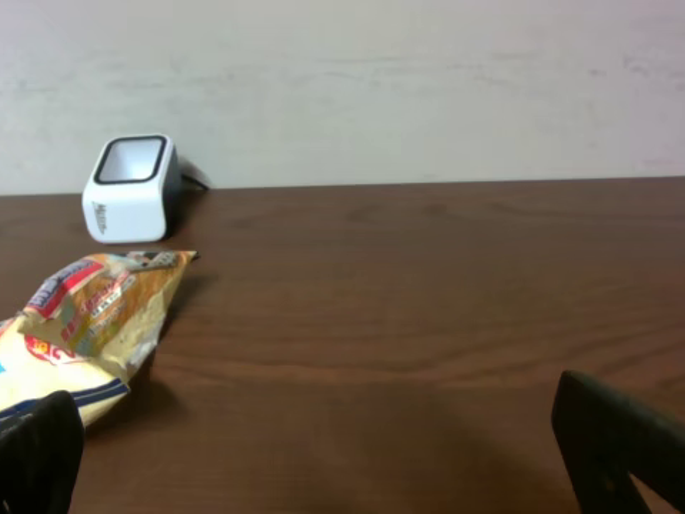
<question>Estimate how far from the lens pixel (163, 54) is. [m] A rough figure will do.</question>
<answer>0.53 m</answer>
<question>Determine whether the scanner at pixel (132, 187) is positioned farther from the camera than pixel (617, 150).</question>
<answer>no</answer>
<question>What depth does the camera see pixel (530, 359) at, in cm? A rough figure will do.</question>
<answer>34 cm</answer>
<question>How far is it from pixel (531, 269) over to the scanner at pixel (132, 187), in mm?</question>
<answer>405 mm</answer>
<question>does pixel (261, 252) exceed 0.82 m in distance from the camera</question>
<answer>no</answer>
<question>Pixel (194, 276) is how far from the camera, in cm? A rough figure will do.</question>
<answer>44 cm</answer>
